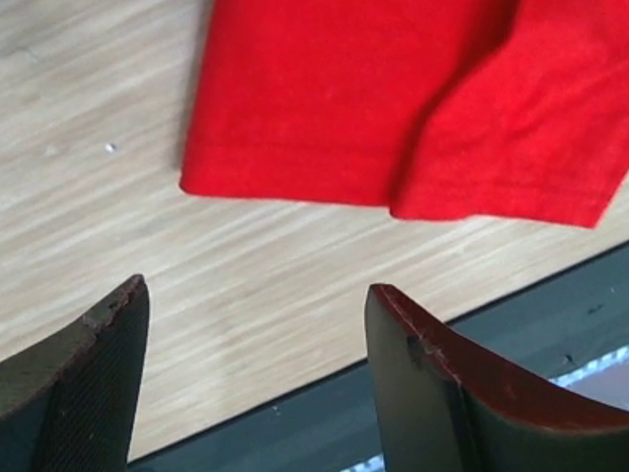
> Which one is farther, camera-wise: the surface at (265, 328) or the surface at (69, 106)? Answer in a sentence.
That's the surface at (265, 328).
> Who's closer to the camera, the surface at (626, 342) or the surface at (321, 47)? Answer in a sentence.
The surface at (321, 47) is closer.
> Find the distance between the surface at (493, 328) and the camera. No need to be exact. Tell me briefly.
0.38 m, roughly.
